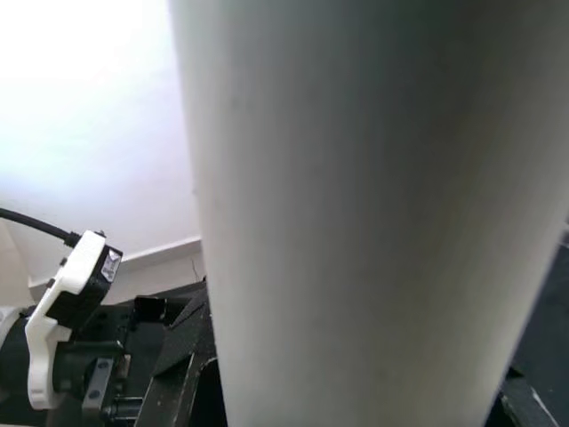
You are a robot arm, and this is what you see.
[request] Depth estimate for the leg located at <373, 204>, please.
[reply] 4 cm.
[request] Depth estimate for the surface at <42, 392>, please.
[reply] 23 cm.
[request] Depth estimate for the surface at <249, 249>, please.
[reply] 5 cm.
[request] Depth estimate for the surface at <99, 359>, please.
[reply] 24 cm.
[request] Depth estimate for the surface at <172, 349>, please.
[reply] 7 cm.
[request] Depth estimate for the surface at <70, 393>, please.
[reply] 24 cm.
